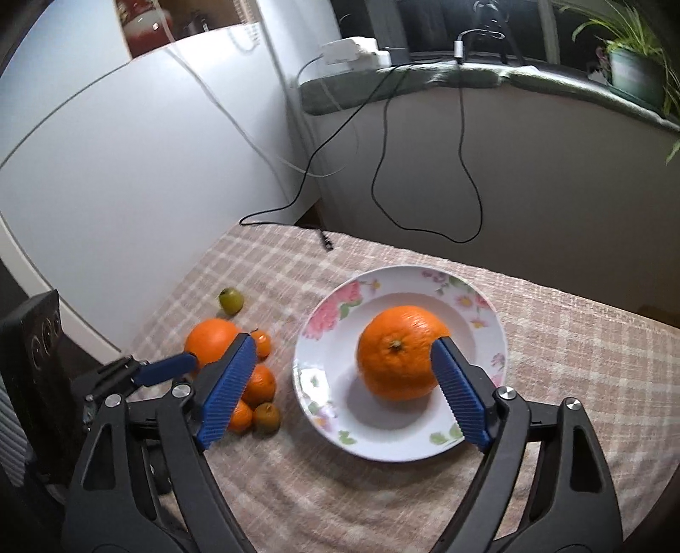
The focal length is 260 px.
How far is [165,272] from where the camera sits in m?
0.402

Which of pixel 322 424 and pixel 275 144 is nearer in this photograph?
pixel 322 424

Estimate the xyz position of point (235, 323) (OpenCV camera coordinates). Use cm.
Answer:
(-13.6, 7.0, 31.0)

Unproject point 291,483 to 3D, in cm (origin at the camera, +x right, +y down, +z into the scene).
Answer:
(-4.2, 18.1, 16.2)

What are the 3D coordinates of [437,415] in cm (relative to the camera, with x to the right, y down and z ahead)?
(7.3, 11.2, 16.8)

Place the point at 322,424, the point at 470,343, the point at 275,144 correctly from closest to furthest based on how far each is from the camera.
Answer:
1. the point at 322,424
2. the point at 470,343
3. the point at 275,144

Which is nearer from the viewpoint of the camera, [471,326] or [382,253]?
[471,326]

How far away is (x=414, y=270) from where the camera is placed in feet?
0.834

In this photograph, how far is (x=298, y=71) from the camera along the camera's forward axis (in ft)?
1.675

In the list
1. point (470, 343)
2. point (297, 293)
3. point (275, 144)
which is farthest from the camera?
point (275, 144)

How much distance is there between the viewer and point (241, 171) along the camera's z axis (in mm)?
497

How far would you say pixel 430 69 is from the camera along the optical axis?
33.5cm

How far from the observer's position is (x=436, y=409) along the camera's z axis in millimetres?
174

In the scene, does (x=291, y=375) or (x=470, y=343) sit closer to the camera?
(x=470, y=343)

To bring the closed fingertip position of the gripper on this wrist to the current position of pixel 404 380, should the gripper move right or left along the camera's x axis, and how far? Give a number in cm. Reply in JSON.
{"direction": "right", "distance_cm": 4.2}

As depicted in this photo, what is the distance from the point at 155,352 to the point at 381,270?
34.0cm

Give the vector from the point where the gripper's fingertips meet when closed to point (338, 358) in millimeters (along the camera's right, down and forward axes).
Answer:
(-4, 46, 102)

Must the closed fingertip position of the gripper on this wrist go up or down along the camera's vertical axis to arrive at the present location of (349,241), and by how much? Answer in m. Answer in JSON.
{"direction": "up", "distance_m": 0.075}

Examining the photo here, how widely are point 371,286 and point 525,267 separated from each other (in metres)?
0.479

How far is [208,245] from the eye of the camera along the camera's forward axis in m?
0.472

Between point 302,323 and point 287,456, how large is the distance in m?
0.145

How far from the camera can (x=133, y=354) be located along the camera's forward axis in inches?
12.12

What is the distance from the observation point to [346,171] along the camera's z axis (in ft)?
1.987

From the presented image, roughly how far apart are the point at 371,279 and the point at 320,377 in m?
0.109

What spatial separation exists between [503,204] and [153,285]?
0.693m

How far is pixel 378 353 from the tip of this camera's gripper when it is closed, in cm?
5.7

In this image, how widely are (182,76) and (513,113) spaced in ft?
1.917
